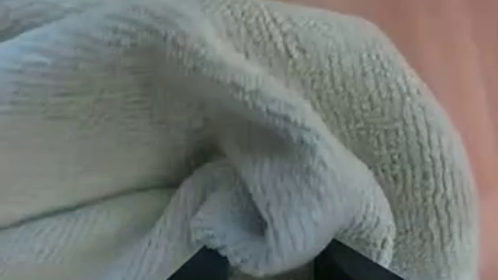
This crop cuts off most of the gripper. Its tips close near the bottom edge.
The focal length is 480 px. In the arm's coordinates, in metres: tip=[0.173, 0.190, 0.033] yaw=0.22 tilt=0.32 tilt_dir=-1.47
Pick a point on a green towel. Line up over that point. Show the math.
Green towel: at (263, 222)
Spot straight below the gripper: (284, 266)
Offset right in the picture ≈ -0.005 m
Offset up in the picture ≈ 0.014 m
Picture right, in the arm's axes = (cos(yaw), sin(yaw)) = (cos(0.22), sin(0.22)) = (0.976, 0.218)
Picture up, in the arm's axes = (-sin(yaw), cos(yaw)) = (-0.218, 0.976)
Move = offset right × picture right + offset up × picture up = -0.005 × (0.976, 0.218) + 0.014 × (-0.218, 0.976) = (-0.008, 0.013) m
Goal = tip + move = (0.173, 0.190) + (-0.008, 0.013) = (0.165, 0.203) m
Distance to move = √((-0.008)² + 0.013²) = 0.015 m
Lined up to begin with (within 0.02 m)? 0.015 < 0.02, so yes
